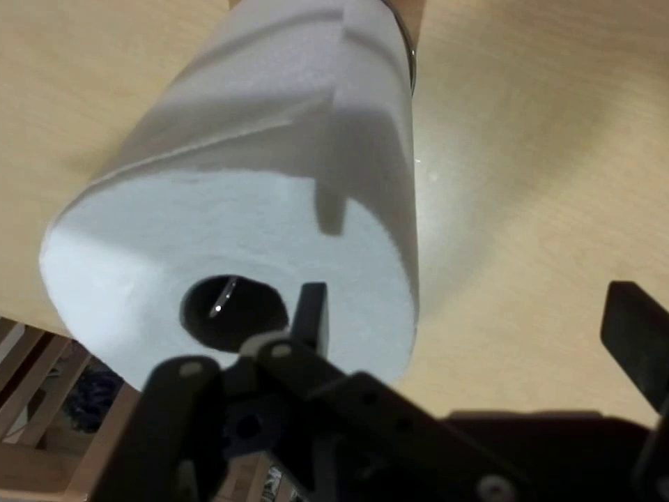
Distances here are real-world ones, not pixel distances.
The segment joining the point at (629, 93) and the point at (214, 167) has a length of 38 centimetres.
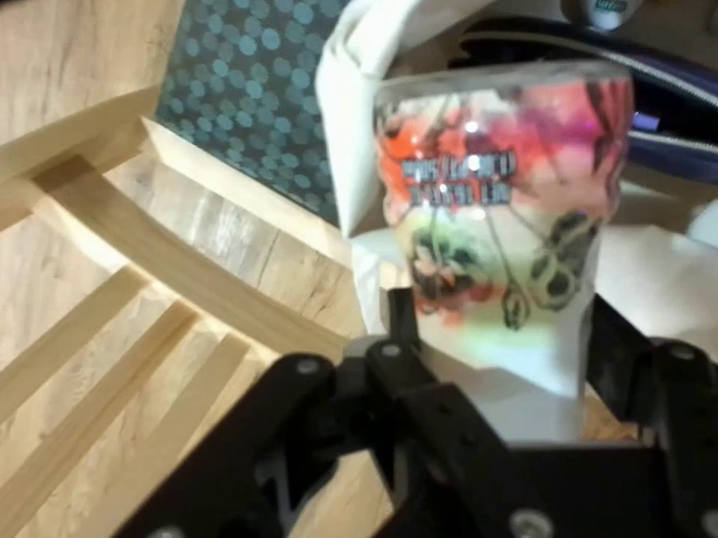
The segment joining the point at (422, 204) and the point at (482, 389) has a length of 5 centimetres.
